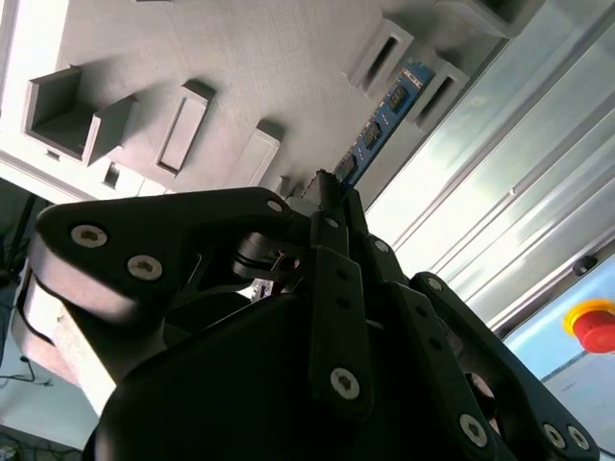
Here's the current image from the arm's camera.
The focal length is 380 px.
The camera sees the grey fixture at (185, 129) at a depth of 8.9 in.
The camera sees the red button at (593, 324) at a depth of 9.9 in.
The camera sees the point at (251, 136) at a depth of 9.1 in.
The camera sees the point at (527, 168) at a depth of 9.7 in.
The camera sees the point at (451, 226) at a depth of 10.7 in.
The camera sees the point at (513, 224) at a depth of 10.6 in.
